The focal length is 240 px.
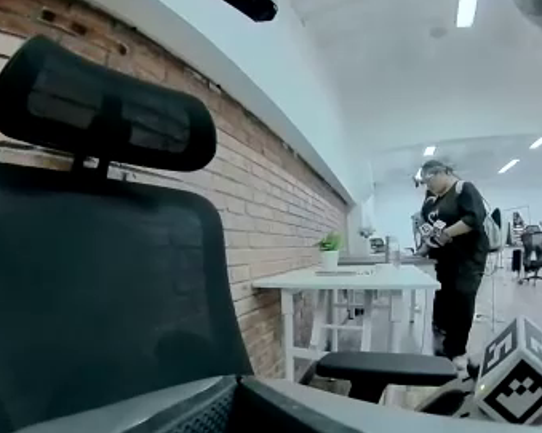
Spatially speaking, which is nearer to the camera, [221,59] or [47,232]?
[47,232]

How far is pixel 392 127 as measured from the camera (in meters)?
3.32

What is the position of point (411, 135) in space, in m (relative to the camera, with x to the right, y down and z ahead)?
(2.006, -1.203, 3.273)

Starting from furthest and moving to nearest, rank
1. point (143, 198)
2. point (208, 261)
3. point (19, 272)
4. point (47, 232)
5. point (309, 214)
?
point (309, 214) > point (208, 261) > point (143, 198) > point (47, 232) > point (19, 272)

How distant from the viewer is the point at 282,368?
1055 millimetres

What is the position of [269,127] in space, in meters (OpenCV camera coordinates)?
(-0.002, -0.454, 1.215)

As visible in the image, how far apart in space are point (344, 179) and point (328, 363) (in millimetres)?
2221

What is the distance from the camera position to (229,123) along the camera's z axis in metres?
0.94

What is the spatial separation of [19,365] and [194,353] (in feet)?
0.91

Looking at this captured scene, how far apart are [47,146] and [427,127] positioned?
159.18 inches

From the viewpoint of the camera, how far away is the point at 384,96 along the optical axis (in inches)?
128.28

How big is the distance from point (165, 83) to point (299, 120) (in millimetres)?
781

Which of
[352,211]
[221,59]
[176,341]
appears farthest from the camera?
[352,211]

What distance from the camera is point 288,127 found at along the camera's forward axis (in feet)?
3.97

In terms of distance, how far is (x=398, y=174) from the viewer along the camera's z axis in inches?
168.47

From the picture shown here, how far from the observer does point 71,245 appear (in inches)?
10.94

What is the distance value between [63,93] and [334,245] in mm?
1408

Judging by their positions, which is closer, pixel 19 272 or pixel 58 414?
pixel 58 414

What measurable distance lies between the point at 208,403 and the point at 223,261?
0.47 metres

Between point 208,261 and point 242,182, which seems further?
point 242,182

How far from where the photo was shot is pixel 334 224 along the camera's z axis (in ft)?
8.39

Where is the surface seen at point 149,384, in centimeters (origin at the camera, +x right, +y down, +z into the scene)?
(-18.1, 25.2, 27.7)

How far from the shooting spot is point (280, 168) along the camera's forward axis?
135.9cm
